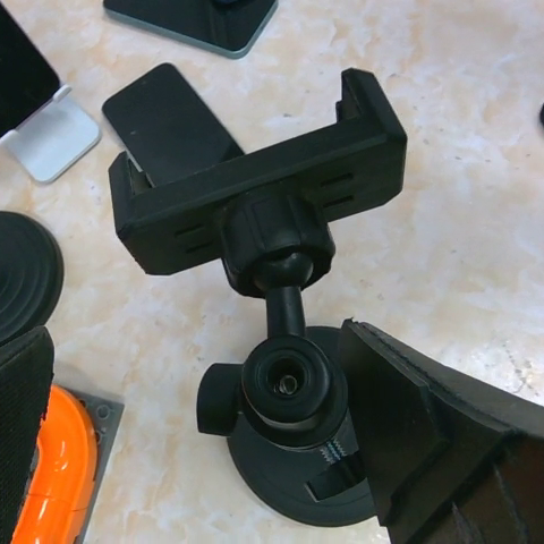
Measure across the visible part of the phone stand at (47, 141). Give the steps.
Real span ≈ 6.6 cm
Edge pixels: (22, 163), (83, 111)
Span in the image = √((83 − 22)² + (163 − 111)²) = 80 px
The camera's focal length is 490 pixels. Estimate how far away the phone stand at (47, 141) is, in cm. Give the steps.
Depth = focal length × real span / span in the image = 490 × 6.6 / 80 = 40.4 cm
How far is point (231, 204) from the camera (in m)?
0.11
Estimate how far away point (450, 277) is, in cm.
30.7
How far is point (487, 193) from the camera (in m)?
0.32
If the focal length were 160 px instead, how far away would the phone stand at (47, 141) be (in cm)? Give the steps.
Depth = focal length × real span / span in the image = 160 × 6.6 / 80 = 13.2 cm
